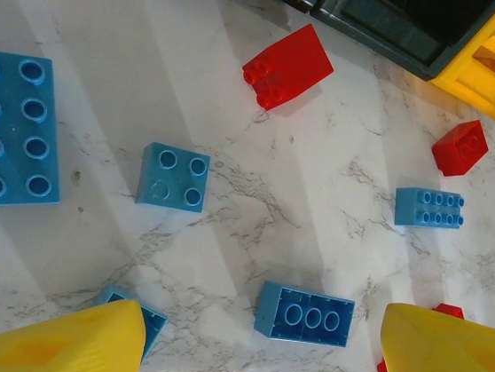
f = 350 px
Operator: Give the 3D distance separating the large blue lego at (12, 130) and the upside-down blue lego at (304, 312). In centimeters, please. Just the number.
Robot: 18
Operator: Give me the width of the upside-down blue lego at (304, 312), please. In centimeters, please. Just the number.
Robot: 3
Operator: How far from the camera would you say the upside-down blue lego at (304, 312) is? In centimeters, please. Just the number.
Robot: 22
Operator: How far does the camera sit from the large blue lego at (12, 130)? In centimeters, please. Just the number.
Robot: 14
